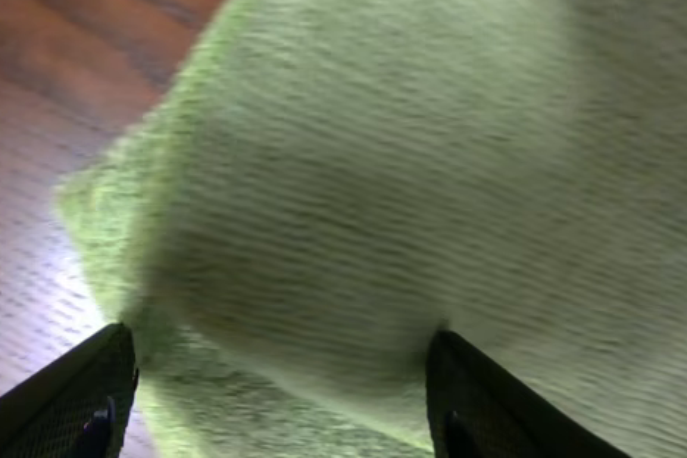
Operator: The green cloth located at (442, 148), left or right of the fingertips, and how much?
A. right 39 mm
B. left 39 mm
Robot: A.
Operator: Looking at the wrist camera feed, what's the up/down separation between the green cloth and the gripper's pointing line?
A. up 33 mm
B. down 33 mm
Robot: A.
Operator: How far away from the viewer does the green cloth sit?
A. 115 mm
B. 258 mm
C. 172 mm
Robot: A.
